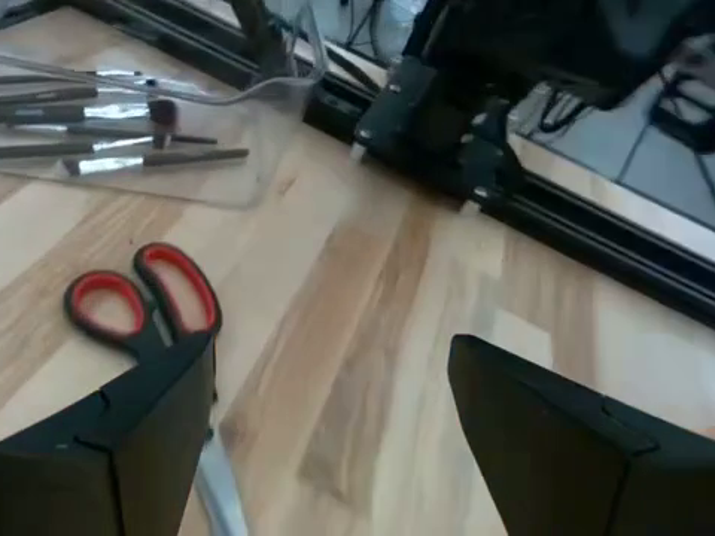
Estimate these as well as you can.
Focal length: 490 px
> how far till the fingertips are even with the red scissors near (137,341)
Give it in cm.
12.2 cm.
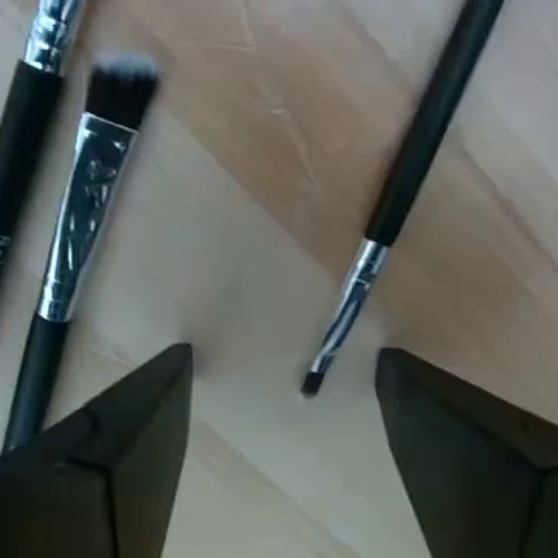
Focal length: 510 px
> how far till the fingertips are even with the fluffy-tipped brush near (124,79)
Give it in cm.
0.8 cm.
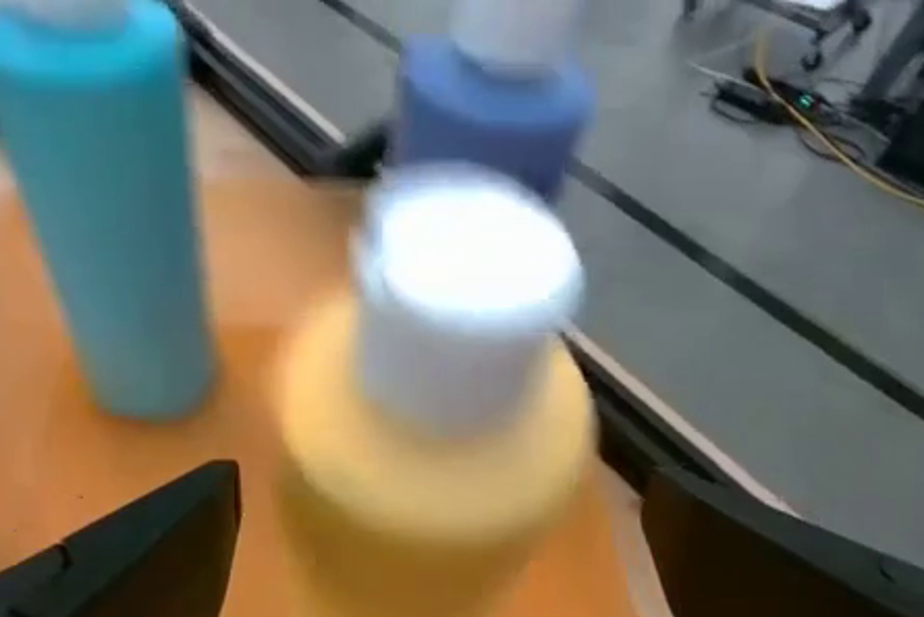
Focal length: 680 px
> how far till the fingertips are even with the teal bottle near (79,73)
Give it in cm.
7.2 cm.
